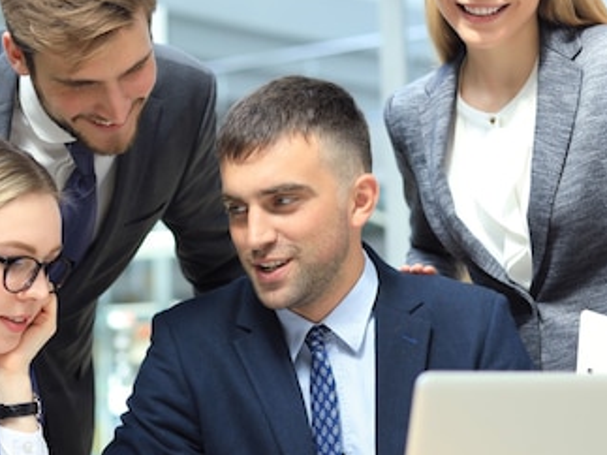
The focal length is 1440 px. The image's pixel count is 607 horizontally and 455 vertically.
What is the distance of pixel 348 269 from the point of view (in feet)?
6.98

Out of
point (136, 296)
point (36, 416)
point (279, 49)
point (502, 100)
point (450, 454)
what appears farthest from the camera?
point (279, 49)

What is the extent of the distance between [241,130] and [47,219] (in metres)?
0.37

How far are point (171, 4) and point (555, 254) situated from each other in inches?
424

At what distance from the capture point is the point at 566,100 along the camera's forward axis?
2.14 metres

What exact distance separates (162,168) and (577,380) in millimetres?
1396

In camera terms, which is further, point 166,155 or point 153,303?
point 153,303

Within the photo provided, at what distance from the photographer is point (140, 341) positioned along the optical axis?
5.93m

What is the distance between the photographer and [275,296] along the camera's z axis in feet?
6.64

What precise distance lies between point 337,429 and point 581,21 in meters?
0.74

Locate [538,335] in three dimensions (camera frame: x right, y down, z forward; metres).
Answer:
(0.36, 0.17, 2.20)

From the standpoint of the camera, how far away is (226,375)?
6.71 ft

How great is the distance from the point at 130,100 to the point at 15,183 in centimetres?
40

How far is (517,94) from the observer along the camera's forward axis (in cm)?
226

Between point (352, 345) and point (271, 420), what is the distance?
17 centimetres

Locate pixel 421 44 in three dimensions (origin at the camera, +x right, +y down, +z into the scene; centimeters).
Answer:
(50, -77, 609)

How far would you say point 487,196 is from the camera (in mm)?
2257

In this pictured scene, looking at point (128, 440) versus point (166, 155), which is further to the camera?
point (166, 155)

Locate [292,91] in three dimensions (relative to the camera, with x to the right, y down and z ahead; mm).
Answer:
(-17, -199, 2112)

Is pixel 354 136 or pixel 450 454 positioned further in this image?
pixel 354 136

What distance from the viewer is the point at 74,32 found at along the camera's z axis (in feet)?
6.70

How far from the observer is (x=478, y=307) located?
6.95 feet

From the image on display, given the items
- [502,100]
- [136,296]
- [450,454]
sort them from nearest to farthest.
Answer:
[450,454] → [502,100] → [136,296]
